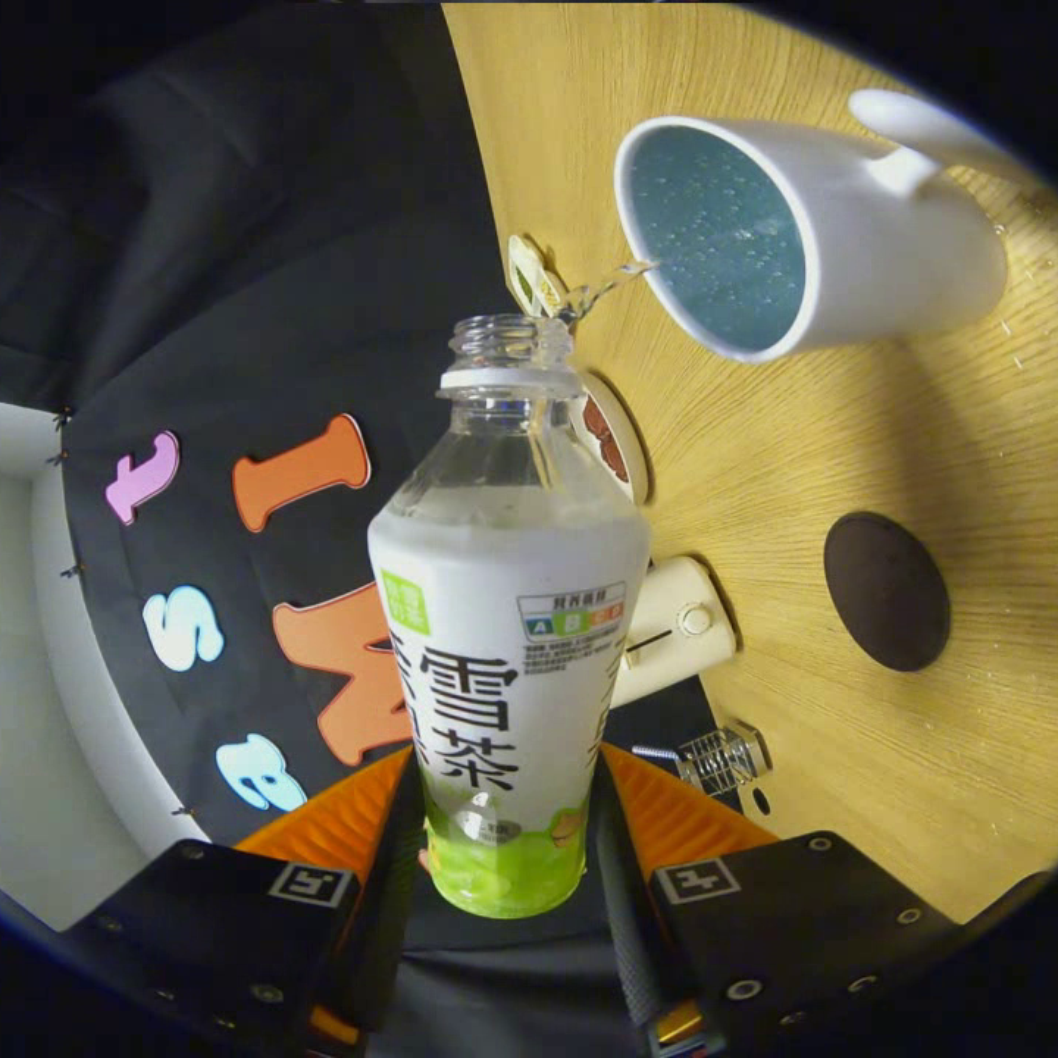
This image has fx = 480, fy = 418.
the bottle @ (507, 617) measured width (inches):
2.0
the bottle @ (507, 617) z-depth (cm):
8.2
